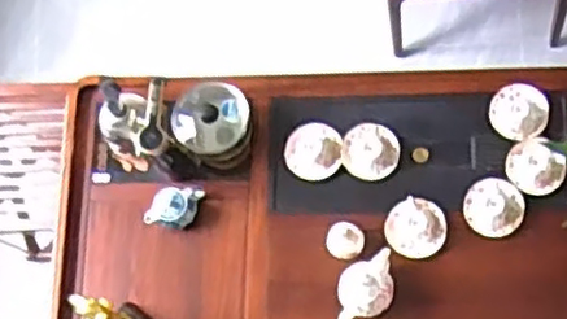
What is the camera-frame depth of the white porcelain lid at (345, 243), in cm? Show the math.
Opposite edges: (345, 220), (345, 261)
Physical size parallel to the image plane ≈ 8.9 cm
Size in pixels = 261 - 220 = 41 px
Focal length ≈ 840 px
Distance from the camera = focal length × physical size / size in pixels = 840 × 8.9 / 41 = 182.3 cm
